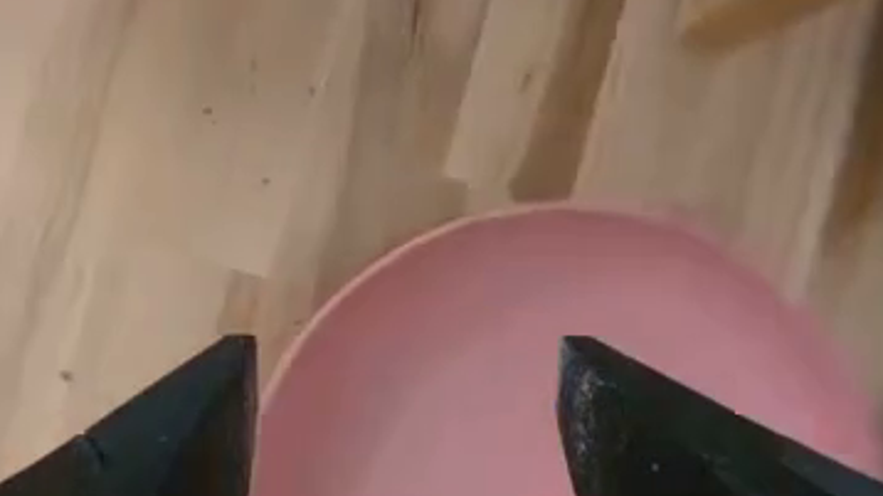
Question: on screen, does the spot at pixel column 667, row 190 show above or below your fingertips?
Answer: above

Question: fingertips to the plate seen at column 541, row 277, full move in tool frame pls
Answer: right by 55 mm, down by 50 mm, forward by 150 mm

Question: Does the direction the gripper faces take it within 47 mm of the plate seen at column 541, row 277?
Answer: no

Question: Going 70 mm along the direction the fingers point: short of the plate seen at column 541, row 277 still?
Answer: yes

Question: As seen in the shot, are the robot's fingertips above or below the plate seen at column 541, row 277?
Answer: below

